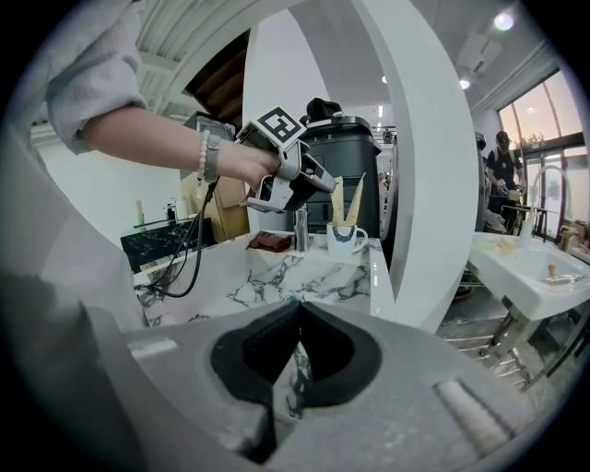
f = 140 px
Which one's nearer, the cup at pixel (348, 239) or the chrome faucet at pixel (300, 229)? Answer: the cup
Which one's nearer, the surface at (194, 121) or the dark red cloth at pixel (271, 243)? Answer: the dark red cloth at pixel (271, 243)
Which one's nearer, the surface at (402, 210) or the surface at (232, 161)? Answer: the surface at (232, 161)
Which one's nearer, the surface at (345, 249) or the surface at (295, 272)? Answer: the surface at (345, 249)
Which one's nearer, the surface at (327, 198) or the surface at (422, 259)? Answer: the surface at (422, 259)
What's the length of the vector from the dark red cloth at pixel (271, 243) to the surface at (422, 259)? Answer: 47.8 centimetres
